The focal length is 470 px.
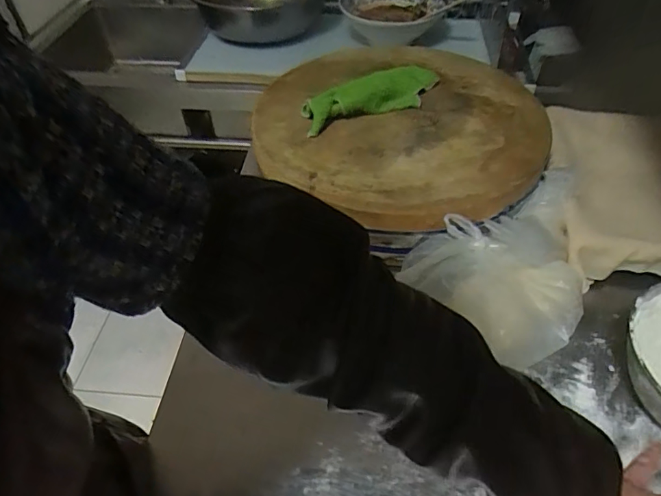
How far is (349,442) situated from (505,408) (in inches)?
10.53

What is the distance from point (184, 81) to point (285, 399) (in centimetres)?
80.4

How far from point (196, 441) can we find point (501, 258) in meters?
0.43

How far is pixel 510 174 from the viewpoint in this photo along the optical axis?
633 millimetres

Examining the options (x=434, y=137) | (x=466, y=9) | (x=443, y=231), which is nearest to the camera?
(x=443, y=231)

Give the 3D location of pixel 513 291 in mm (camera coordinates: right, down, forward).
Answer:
(219, 52, 570)

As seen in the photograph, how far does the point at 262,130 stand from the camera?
0.73m

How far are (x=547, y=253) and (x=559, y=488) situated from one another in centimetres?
34.5

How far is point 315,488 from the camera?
0.49m

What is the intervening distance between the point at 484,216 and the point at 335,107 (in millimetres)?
275

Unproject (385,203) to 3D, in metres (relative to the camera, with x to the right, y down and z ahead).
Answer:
(0.072, -0.058, 0.614)

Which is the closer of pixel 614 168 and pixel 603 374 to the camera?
pixel 603 374

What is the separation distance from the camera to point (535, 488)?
29.1cm

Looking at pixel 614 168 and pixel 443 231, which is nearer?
pixel 443 231

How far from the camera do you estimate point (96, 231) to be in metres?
0.22

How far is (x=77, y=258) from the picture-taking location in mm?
224

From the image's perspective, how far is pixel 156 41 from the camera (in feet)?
4.50

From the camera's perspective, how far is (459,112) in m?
0.71

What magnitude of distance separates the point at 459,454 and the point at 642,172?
1.999 ft

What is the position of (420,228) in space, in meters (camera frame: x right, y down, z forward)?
(0.117, -0.025, 0.612)

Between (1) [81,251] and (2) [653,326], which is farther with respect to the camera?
(2) [653,326]

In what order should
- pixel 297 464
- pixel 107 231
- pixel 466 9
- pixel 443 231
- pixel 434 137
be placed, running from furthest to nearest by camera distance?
pixel 466 9 > pixel 434 137 > pixel 443 231 > pixel 297 464 > pixel 107 231

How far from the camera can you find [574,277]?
596 millimetres
